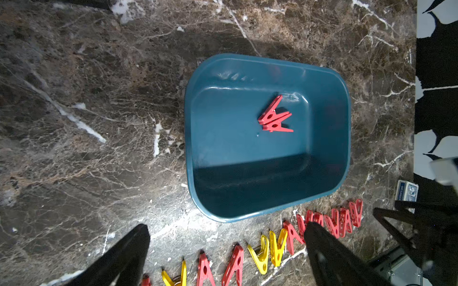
**how much do we shift the wrist sideways to center the fingers on the teal storage box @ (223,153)
Give it in centimetres.**
Close to 0.2 centimetres to the left.

**depth from camera for the teal storage box
Give it in centimetres.**
About 23.1 centimetres.

